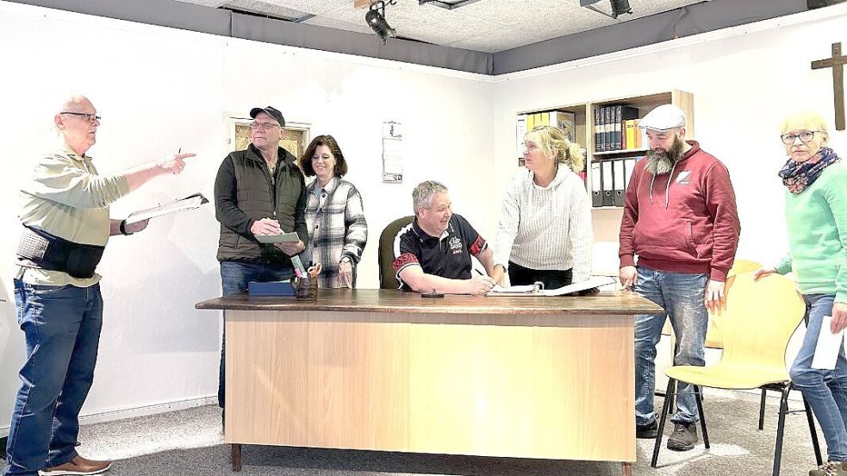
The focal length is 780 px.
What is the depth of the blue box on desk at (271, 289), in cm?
366.8
